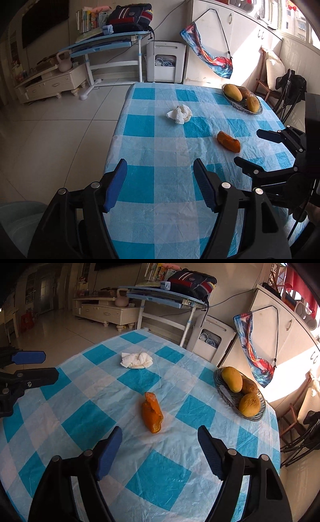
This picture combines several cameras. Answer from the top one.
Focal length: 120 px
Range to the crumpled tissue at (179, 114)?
230 millimeters
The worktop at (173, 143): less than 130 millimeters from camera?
no
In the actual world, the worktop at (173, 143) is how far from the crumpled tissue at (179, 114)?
60 millimeters
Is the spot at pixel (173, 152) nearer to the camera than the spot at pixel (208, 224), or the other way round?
the spot at pixel (208, 224)
